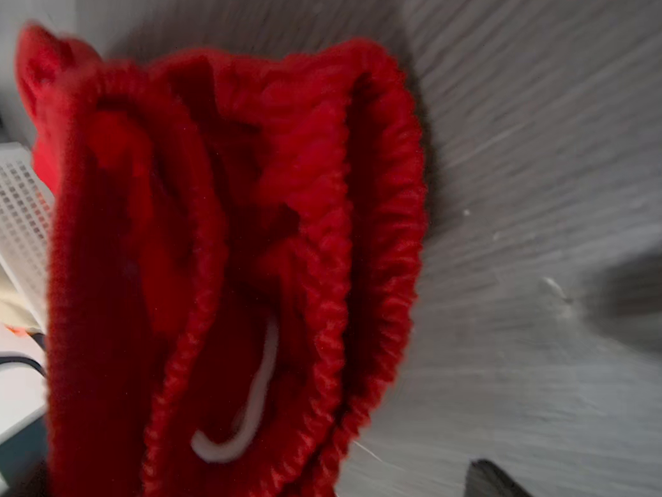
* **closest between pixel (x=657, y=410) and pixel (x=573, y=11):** pixel (x=573, y=11)
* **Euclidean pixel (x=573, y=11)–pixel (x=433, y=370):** 10 cm
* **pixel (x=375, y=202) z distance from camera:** 11 cm
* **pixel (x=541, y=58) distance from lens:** 8 cm
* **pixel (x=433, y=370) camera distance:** 15 cm
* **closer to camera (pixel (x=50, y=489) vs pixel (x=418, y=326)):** pixel (x=50, y=489)
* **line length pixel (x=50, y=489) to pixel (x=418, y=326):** 11 cm
